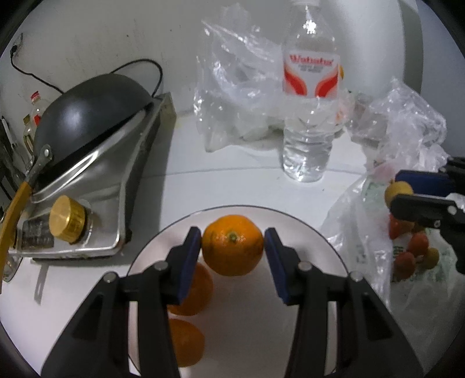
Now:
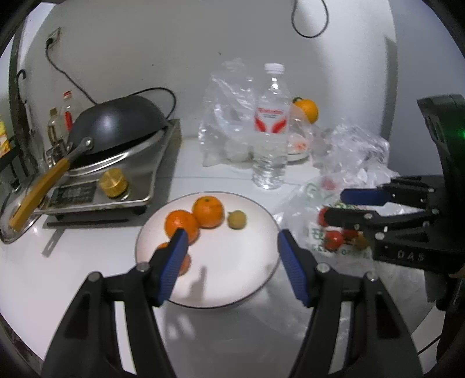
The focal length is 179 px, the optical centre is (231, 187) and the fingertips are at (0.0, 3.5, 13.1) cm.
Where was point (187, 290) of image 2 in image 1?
out of view
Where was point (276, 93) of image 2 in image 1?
[315, 34]
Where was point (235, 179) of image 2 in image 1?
[256, 169]
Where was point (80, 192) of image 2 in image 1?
[41, 229]
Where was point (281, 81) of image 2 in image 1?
[319, 17]
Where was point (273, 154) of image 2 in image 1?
[320, 131]
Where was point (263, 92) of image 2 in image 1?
[295, 31]
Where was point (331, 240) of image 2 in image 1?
[402, 265]
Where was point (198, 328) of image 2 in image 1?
out of view
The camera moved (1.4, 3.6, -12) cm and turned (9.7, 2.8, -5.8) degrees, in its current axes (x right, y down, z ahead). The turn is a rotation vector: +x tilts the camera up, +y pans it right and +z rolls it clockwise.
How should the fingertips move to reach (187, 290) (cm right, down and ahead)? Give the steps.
Match in image 1: out of view, so can't triangulate
Estimated depth ≈ 16.6 cm
Right of the camera ≈ -4.8 cm
Down from the camera ≈ 11.0 cm
Offset = (right, down, depth) − fingertips = (-4.8, 11.0, 16.6) − (0.0, 3.5, 13.1) = (-4.8, 7.5, 3.5) cm
Between the fingers? no
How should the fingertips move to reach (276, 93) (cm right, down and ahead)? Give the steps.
Match in image 1: (315, 34)
Lens distortion: too large to triangulate
Estimated depth ≈ 24.9 cm
Right of the camera ≈ 7.1 cm
Down from the camera ≈ -14.9 cm
Offset = (right, down, depth) − fingertips = (7.1, -14.9, 24.9) − (0.0, 3.5, 13.1) = (7.1, -18.4, 11.8) cm
Between the fingers? no
